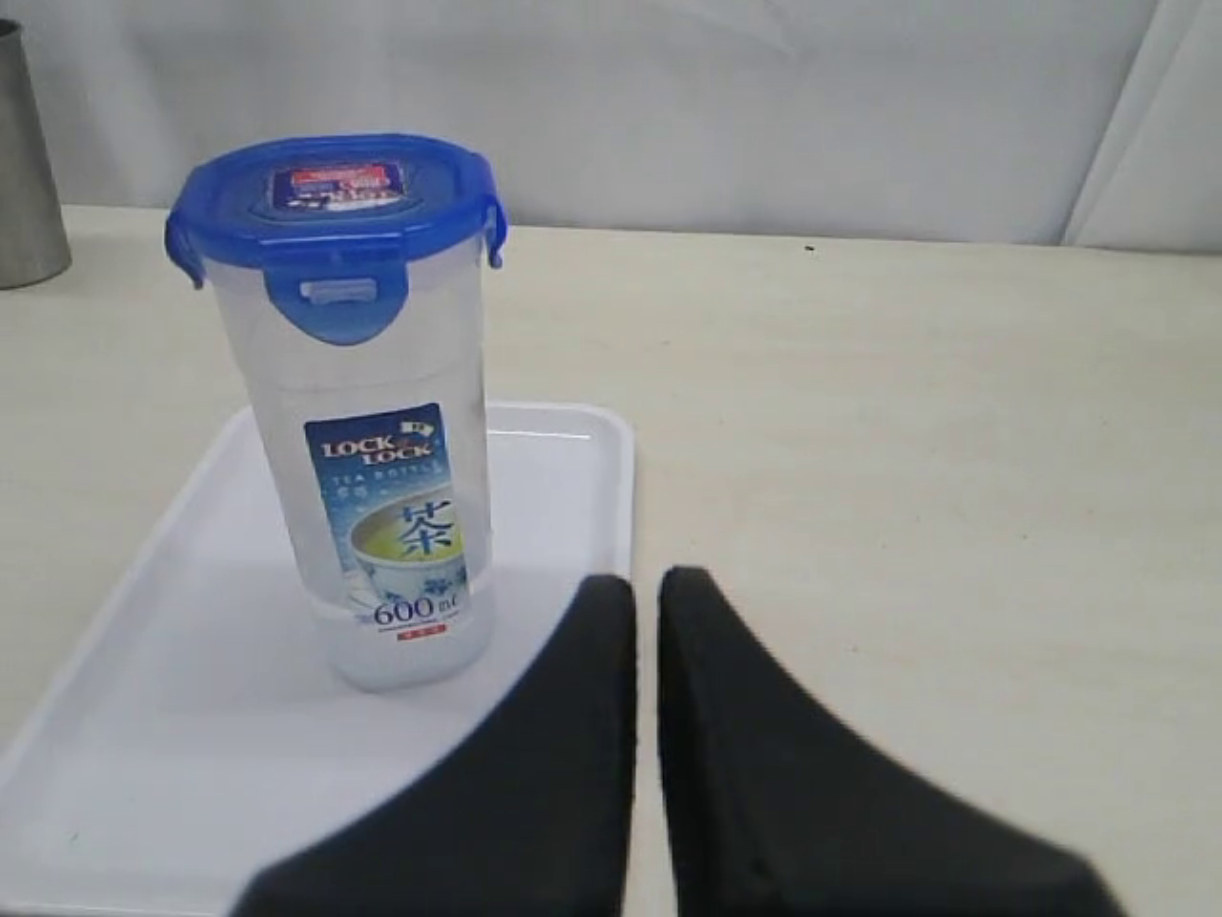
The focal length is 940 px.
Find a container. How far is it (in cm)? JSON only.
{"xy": [337, 247], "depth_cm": 22.8}
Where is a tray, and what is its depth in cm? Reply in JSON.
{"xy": [197, 746], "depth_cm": 31.8}
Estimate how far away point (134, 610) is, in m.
0.360
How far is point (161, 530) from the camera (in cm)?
39.1
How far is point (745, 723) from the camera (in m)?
0.078
